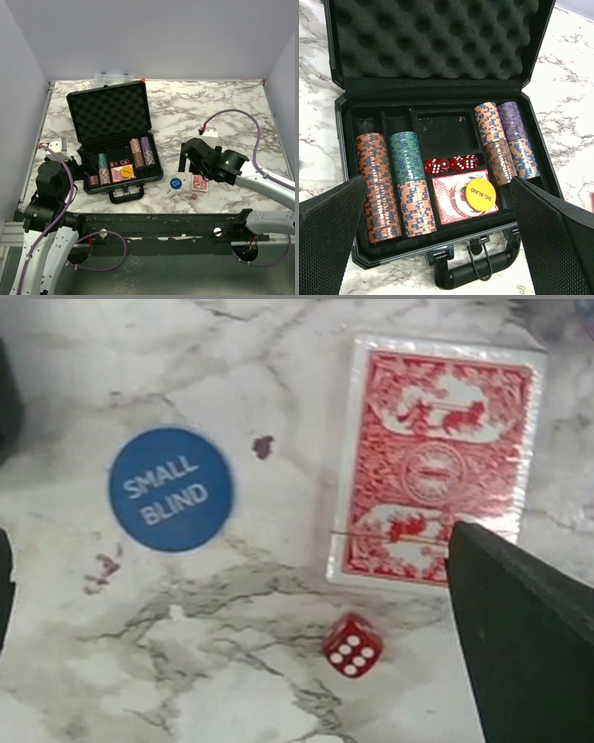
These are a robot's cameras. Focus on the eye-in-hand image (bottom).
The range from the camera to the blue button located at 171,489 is 0.29 m.
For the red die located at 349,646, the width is 0.02 m.
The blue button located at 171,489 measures 0.05 m across.
